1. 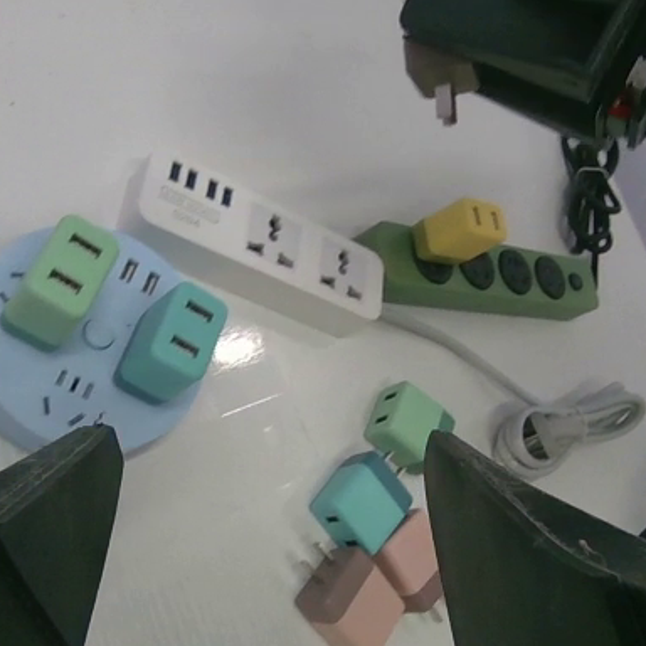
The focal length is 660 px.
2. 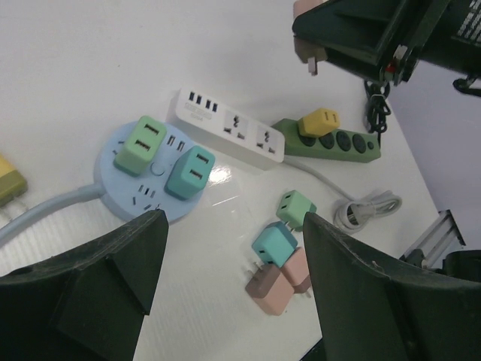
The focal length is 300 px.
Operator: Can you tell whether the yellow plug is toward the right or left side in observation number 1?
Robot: right
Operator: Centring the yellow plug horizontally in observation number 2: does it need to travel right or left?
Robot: left
